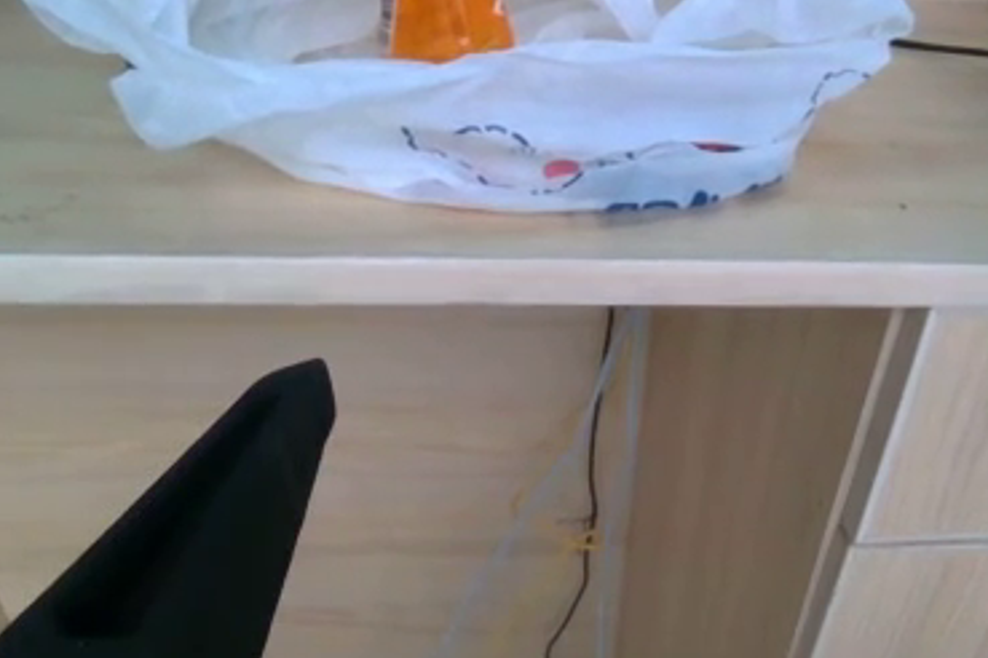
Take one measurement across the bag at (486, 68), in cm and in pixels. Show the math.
True size ≈ 29.5 cm
Opposite edges: (127, 68), (882, 68)
Size in the image = 882 - 127 = 755 px
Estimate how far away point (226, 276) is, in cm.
30.6
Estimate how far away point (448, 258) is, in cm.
31.2
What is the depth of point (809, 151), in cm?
40.2
